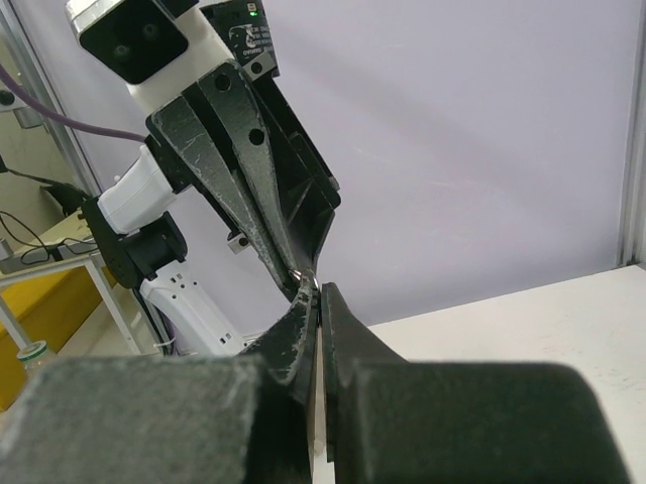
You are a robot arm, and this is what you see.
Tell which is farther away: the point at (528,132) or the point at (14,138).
point at (14,138)
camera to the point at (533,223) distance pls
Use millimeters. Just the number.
809
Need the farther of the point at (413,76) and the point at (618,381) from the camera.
point at (413,76)
